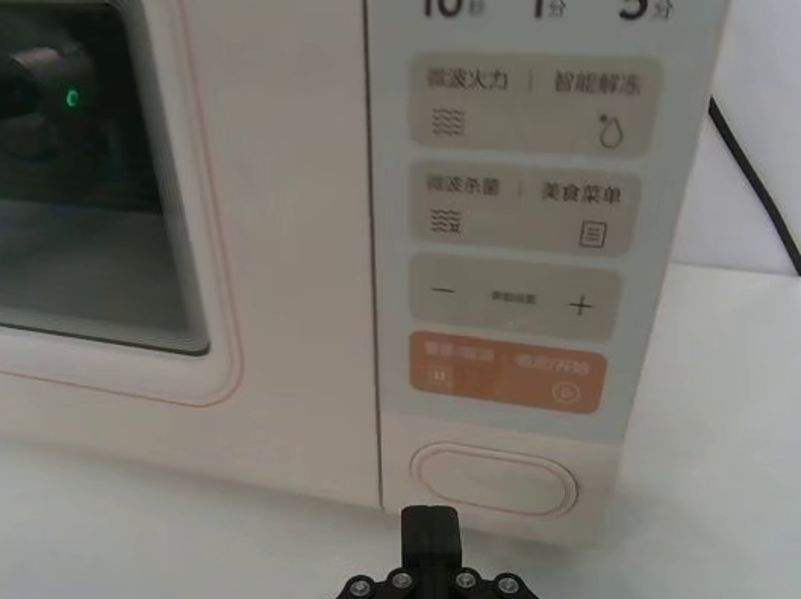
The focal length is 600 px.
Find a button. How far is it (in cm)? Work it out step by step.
Position in the image: (495, 480)
Opposite edges: (412, 467), (575, 494)
Size in the image = sqrt((575 - 412)**2 + (494 - 467)**2) = 165 px
Physical size ~ 5.7 cm
Distance = focal length * physical size / size in the image = 600 * 5.7 / 165 = 20.7 cm
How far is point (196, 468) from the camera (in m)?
0.25
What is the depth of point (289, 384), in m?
0.21
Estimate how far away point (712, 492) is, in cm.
26.1
